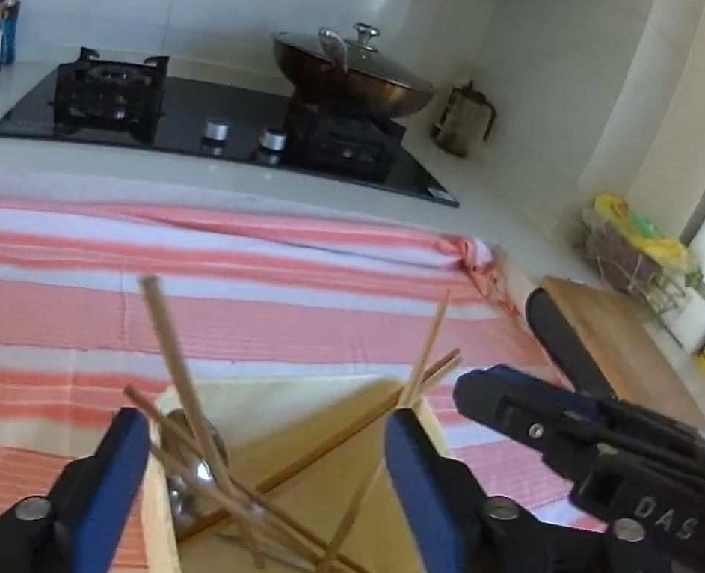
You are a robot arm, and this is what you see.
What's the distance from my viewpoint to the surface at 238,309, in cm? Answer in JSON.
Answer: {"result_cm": 45.9}
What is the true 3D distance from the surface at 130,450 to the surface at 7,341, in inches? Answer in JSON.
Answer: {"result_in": 12.6}
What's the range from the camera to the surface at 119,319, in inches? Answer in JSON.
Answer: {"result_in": 15.2}
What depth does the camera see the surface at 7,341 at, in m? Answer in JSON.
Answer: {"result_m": 0.310}
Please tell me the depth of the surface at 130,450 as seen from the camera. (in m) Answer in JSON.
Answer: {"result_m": 0.096}
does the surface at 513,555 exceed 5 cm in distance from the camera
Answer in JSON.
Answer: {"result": true}
